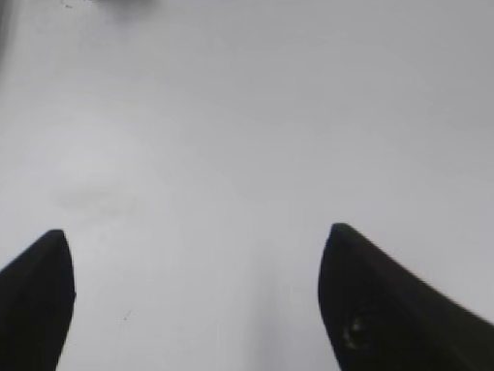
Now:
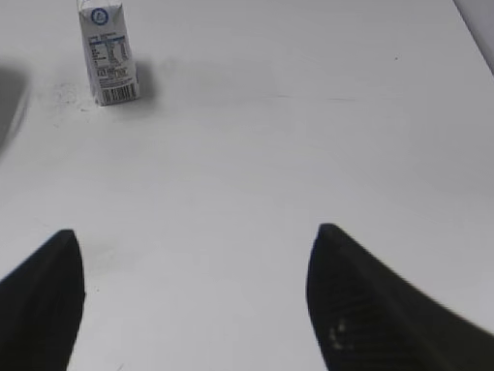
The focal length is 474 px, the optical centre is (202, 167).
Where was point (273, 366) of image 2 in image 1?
[266, 316]
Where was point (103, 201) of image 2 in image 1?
[98, 133]
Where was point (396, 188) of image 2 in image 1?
[417, 122]
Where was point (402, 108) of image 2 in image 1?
[444, 9]
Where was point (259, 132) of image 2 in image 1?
[272, 42]
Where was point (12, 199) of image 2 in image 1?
[1, 126]
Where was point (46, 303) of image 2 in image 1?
on the gripper
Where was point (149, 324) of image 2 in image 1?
[151, 273]
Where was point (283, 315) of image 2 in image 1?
[280, 266]
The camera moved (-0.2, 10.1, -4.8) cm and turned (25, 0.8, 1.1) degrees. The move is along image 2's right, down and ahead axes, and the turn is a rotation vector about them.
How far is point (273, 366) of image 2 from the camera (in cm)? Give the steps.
Match in image 1: (266, 316)
Lens distortion: small
Without the rotation = (266, 316) rotated by (-25, -0.8, -1.1) degrees = (283, 598)
Disparity in y = 598 - 366 = 232 px
Pixels from centre = 598 - 167 = 431 px
Depth = (focal length * move down - pixels from centre * move ahead) / disparity = (474 * 10.1 - 431 * (-4.8)) / 232 = (4787.4 - (-2068.8)) / 232 = 6856.2 / 232 = 29.6 cm
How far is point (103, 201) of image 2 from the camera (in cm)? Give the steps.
Match in image 1: (98, 133)
Lens distortion: small
Without the rotation = (98, 133) rotated by (-25, -0.8, -1.1) degrees = (85, 351)
Disparity in y = 351 - 201 = 150 px
Pixels from centre = 351 - 167 = 184 px
Depth = (focal length * move down - pixels from centre * move ahead) / disparity = (474 * 10.1 - 184 * (-4.8)) / 150 = (4787.4 - (-883.2)) / 150 = 5670.6 / 150 = 37.8 cm
